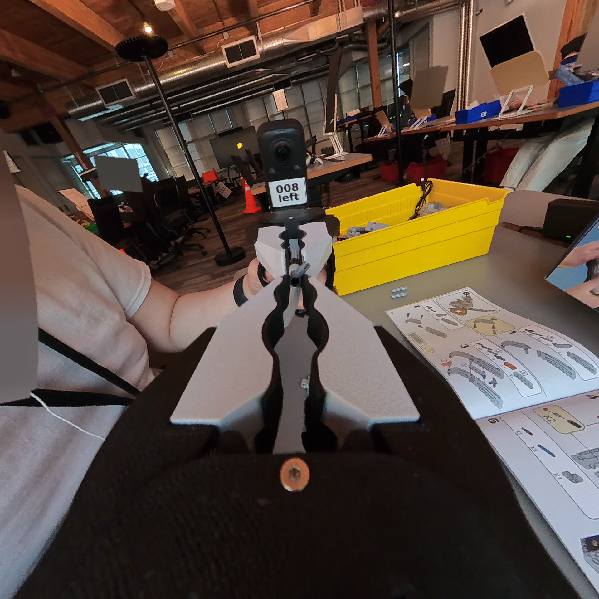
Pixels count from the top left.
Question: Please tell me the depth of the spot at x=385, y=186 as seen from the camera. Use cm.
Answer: Looks like 411.8 cm.

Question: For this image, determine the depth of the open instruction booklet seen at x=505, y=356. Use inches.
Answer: I'd say 9.5 in.

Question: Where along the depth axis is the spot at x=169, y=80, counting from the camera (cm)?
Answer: I'd say 487.1 cm.

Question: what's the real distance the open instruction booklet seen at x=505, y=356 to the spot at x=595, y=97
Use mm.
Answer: That's roughly 2234 mm.

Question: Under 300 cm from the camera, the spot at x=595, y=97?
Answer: Yes.

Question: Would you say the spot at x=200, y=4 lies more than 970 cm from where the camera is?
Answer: No.

